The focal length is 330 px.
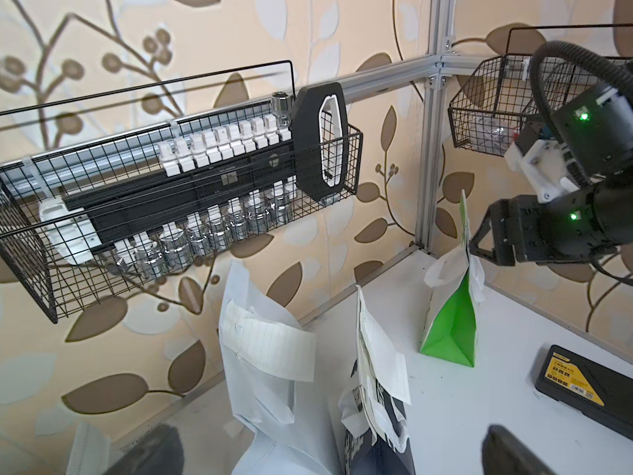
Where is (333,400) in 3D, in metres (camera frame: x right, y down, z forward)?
(0.031, 0.262, 0.547)

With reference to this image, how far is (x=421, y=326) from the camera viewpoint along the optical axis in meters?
0.651

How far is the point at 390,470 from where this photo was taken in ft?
1.235

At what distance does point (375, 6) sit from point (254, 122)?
37.7 centimetres

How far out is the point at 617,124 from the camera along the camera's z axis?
0.715 ft

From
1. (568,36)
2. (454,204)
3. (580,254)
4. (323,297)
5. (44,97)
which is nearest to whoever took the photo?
(580,254)

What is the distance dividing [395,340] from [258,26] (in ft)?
1.782

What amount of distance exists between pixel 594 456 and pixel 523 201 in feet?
1.243

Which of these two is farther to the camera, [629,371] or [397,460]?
[629,371]

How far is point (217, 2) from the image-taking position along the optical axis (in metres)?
0.436

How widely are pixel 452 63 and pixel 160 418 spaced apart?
2.736ft

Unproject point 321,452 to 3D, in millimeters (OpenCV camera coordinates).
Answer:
(7, 253, 398)

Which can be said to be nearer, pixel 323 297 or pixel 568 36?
pixel 568 36

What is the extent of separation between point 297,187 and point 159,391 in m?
0.434

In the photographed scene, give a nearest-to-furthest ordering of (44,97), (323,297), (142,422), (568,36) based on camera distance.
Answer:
(44,97), (568,36), (142,422), (323,297)

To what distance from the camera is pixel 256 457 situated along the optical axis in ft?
1.242

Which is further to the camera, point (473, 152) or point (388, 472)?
point (473, 152)

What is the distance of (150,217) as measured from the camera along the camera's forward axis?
0.319 meters

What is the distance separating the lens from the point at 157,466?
0.271 ft

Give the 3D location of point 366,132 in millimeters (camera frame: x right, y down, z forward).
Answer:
(102, -195, 660)

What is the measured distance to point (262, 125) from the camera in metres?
0.355

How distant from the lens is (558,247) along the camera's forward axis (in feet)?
1.031

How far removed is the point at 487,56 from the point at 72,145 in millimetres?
674
